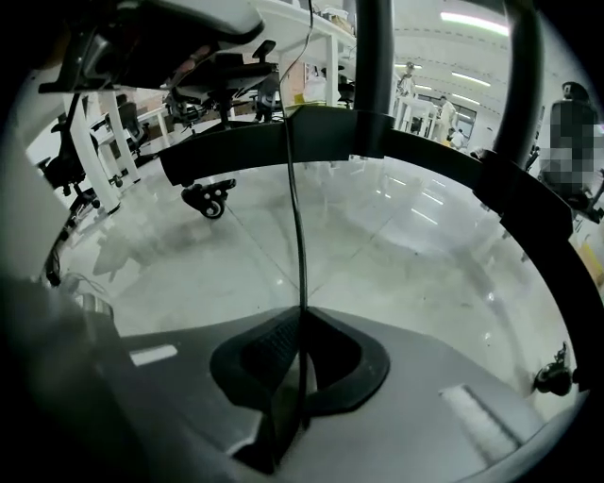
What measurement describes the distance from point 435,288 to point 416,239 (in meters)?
0.070

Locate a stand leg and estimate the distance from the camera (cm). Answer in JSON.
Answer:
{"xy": [282, 143], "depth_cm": 14.1}

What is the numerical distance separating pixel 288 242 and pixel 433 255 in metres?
0.179

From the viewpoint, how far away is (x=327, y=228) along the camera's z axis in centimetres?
17.8

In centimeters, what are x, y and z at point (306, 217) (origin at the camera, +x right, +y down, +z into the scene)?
(0.0, -3.0, 19.4)

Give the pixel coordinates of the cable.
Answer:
(293, 188)

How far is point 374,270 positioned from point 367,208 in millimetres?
113

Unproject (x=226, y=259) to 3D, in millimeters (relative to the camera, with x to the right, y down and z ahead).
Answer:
(-88, 23, 146)

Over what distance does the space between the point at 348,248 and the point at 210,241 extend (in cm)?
17.1

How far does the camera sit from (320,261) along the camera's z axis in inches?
5.71

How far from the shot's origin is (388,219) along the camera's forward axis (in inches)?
7.44

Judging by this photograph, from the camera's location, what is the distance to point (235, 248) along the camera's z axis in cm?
15.7

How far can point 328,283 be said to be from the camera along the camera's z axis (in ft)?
0.422

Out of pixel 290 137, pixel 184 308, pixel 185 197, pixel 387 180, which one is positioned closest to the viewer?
pixel 184 308

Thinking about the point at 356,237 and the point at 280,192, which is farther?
the point at 280,192

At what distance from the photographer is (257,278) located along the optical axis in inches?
5.19

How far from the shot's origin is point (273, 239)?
0.548 feet

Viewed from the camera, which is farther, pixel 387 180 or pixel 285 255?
pixel 387 180

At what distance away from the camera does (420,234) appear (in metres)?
0.165
